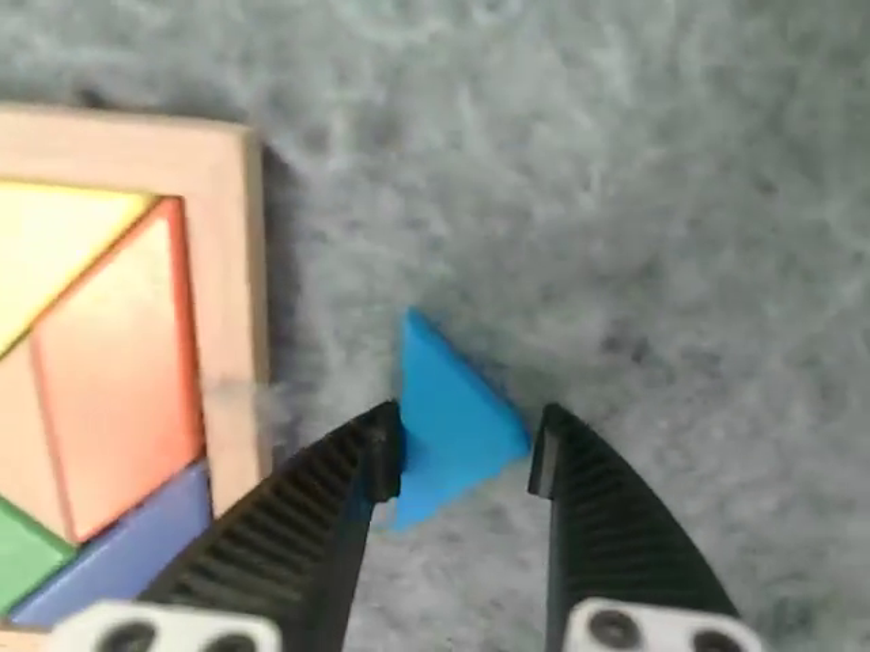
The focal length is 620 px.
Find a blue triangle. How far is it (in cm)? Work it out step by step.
Position in the image: (456, 435)
Edge pixels: (401, 419), (523, 427)
Span in pixels = sqrt((523 - 401)^2 + (427 - 419)^2) = 122 px
Real span ≈ 2.2 cm
Depth = focal length * real span / span in pixels = 620 * 2.2 / 122 = 11.2 cm
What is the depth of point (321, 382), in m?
0.116
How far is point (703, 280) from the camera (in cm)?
10.5
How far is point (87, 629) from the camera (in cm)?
7.0
